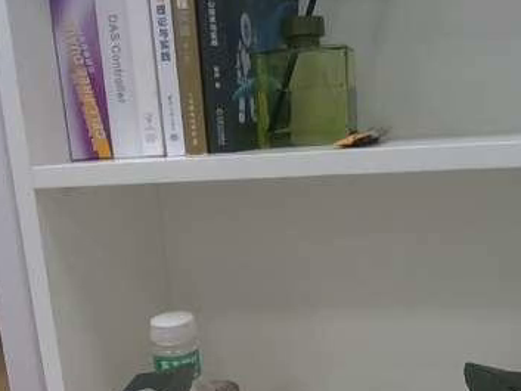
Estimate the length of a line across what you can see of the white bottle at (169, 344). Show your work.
Actual size ≈ 4.0 cm
Opposite edges: (152, 344), (198, 344)
Size in pixels = 198 − 152 = 46 px
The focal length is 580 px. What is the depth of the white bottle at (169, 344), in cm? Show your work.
Distance from the camera = focal length × actual size / size in pixels = 580 × 4.0 / 46 = 50.4 cm
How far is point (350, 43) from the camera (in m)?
0.636
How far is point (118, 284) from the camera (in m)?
0.613
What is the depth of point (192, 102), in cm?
49.2
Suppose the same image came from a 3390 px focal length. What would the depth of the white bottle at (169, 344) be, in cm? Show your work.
Distance from the camera = focal length × actual size / size in pixels = 3390 × 4.0 / 46 = 294.8 cm
